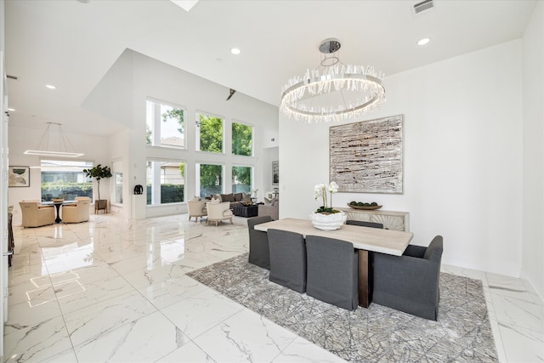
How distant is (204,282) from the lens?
10.2 feet

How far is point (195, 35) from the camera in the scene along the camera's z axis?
121 inches

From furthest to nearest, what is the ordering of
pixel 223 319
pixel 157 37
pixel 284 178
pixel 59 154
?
pixel 59 154, pixel 284 178, pixel 157 37, pixel 223 319

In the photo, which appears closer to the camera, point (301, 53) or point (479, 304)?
point (479, 304)

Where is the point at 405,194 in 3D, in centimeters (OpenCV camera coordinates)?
(238, 23, 401)

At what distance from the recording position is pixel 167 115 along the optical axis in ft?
30.5

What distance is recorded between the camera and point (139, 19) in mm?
2756

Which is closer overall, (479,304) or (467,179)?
(479,304)

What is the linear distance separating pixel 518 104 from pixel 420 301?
310 centimetres

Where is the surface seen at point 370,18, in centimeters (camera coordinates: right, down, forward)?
(119, -198, 274)

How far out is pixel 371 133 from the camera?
4.33 m

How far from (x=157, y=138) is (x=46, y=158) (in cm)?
373

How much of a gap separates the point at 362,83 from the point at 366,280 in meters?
2.23

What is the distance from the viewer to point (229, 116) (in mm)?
11305

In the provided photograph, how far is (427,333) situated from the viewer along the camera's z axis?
6.70ft

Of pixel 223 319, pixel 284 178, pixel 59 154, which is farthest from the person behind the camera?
pixel 59 154

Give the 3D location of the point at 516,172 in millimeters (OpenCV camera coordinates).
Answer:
(3407, -119, 3152)

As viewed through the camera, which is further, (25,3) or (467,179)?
(467,179)

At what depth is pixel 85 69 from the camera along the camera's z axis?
3951 millimetres

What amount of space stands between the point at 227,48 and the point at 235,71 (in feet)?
2.40

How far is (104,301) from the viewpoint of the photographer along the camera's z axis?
265cm

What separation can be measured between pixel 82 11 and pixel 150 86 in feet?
21.1

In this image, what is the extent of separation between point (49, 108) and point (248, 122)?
26.0ft
